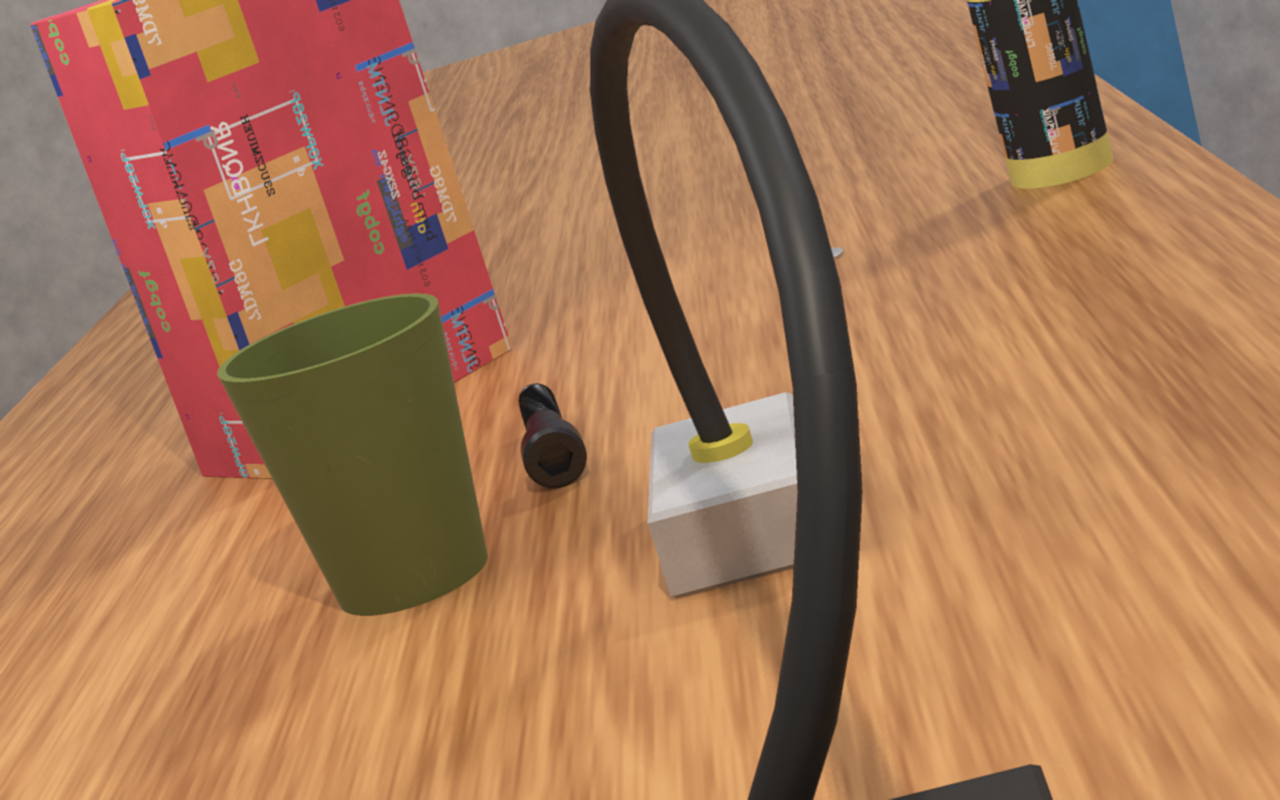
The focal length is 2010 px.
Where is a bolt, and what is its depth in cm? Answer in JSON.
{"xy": [549, 440], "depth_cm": 77.0}
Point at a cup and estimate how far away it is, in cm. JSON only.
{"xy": [367, 449], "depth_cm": 67.8}
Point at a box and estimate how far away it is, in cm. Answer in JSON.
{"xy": [265, 181], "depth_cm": 88.8}
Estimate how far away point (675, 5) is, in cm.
42.6
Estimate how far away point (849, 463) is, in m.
0.336
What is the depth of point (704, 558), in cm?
63.6
